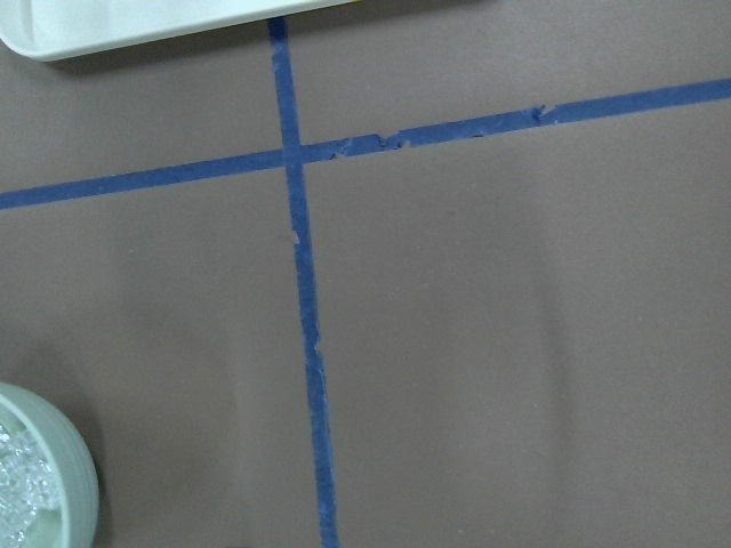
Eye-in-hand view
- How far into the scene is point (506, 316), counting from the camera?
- Around 26.9 centimetres.
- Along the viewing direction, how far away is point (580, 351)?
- Looks like 26.3 centimetres.
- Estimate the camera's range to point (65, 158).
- The depth is 31.0 centimetres.
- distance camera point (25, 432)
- Estimated at 29.1 centimetres.
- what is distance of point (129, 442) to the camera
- Roughly 29.4 centimetres from the viewpoint.
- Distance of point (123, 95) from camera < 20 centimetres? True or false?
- False
